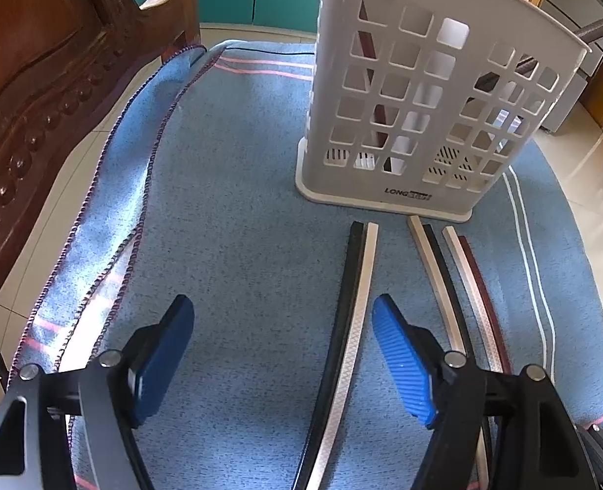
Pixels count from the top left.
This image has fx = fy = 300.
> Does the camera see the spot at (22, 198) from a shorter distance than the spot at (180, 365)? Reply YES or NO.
YES.
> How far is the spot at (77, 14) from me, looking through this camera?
About 8.6 centimetres.
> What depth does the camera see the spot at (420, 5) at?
About 8.3 centimetres.
